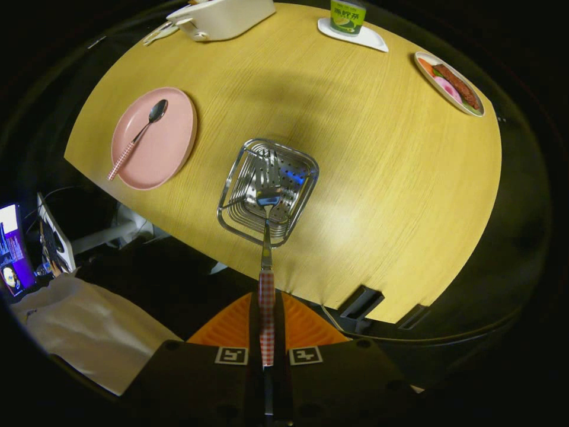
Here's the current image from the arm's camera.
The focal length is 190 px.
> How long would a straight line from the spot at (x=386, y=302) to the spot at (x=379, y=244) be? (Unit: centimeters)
14.8
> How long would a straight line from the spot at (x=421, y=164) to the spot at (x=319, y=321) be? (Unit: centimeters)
30.6
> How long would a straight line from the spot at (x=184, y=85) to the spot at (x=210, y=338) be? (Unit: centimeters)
40.9
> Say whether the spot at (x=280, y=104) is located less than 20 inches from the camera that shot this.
yes
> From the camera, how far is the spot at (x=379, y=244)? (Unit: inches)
11.0
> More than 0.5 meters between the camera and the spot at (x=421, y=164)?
no
